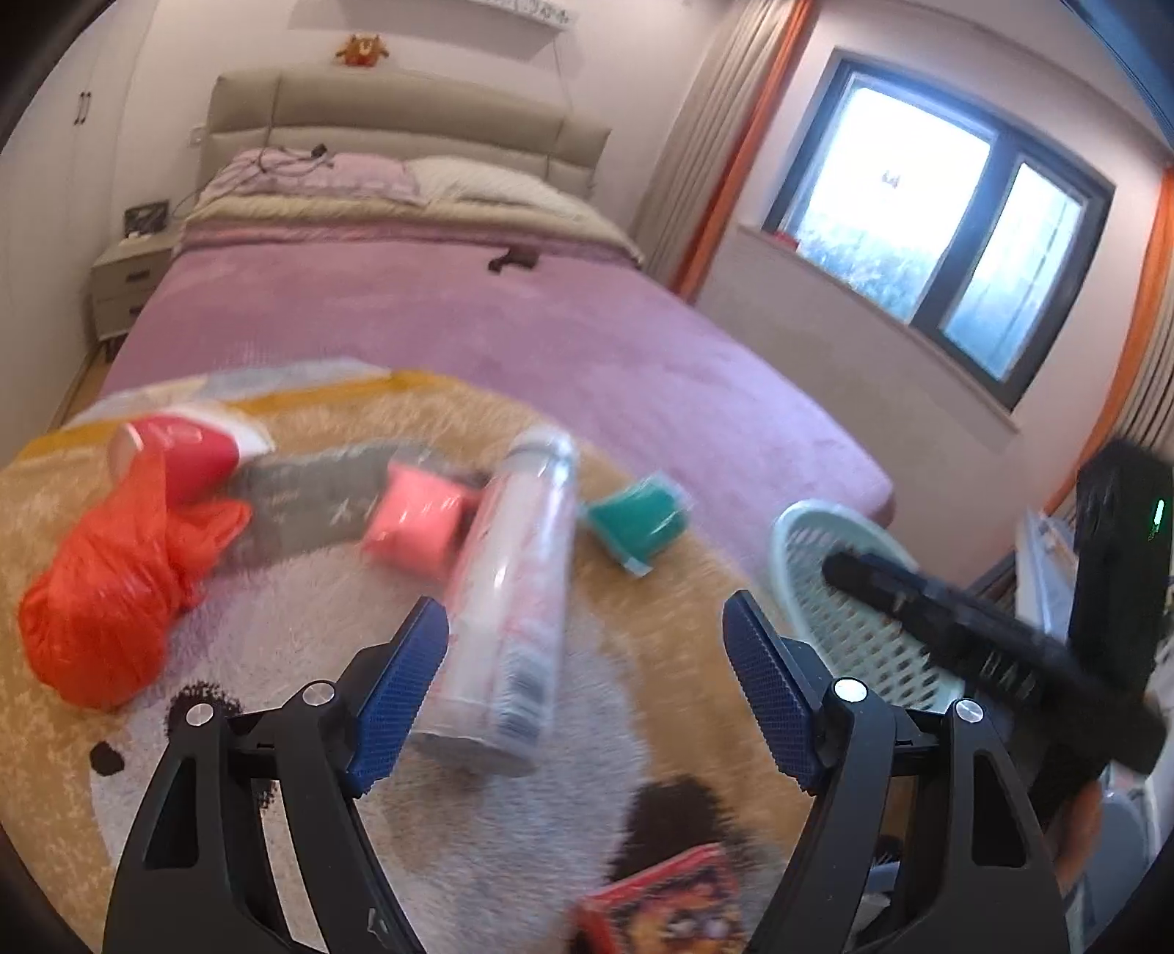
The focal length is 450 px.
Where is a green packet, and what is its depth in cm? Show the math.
Position in the image: (639, 518)
Edges: (616, 492), (668, 544)
Size in the image = √((668 − 616)² + (544 − 492)²) = 74 px
Real size ≈ 4.1 cm
Depth = focal length × real size / size in the image = 450 × 4.1 / 74 = 24.9 cm
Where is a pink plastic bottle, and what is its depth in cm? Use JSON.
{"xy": [511, 602], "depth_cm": 15.3}
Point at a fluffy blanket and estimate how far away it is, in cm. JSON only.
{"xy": [456, 823], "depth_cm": 12.8}
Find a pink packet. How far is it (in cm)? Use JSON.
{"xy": [412, 518], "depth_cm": 18.9}
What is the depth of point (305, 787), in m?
0.046
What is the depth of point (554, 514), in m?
0.196
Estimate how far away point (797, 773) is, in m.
0.065
